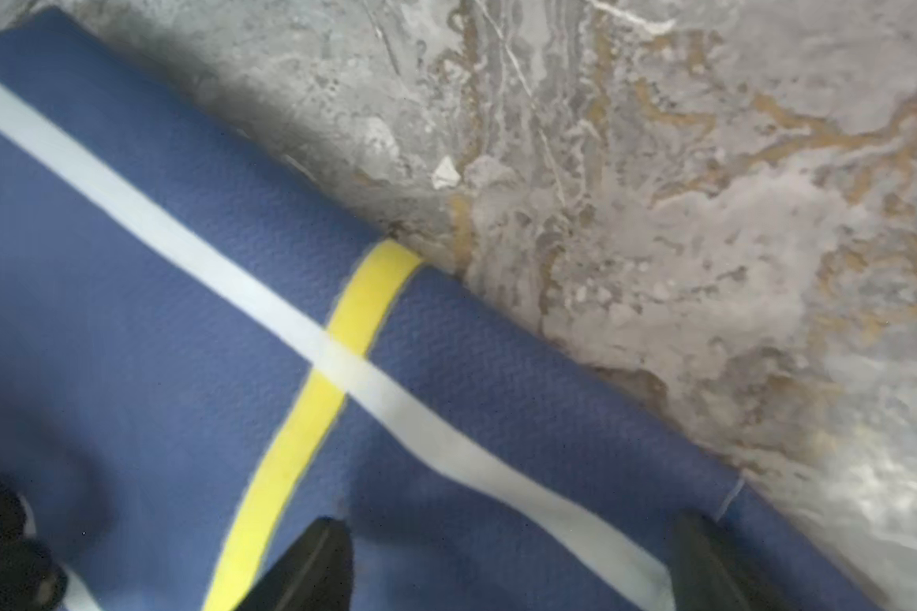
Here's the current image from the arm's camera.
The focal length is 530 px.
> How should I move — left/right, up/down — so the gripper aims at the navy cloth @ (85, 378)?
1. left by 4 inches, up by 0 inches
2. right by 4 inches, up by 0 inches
1
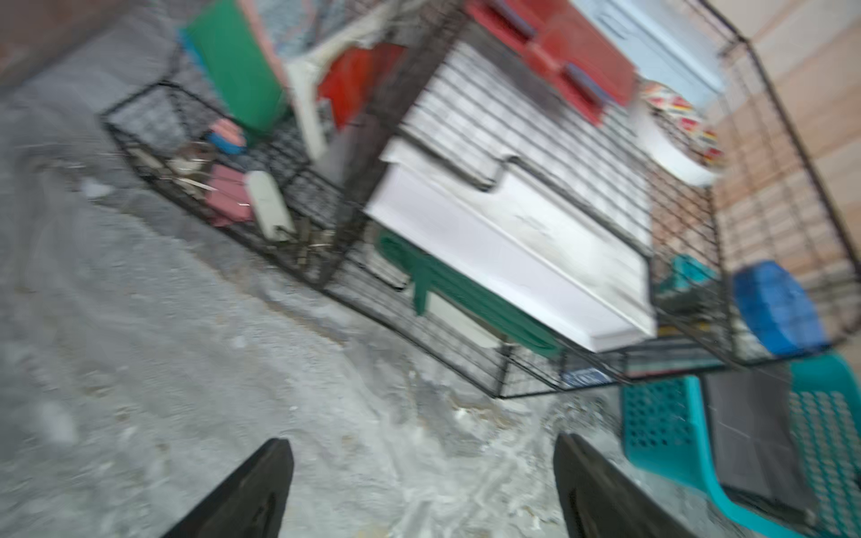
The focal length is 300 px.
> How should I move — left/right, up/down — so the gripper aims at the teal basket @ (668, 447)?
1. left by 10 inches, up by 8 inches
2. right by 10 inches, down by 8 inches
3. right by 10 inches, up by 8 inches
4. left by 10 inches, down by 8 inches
2
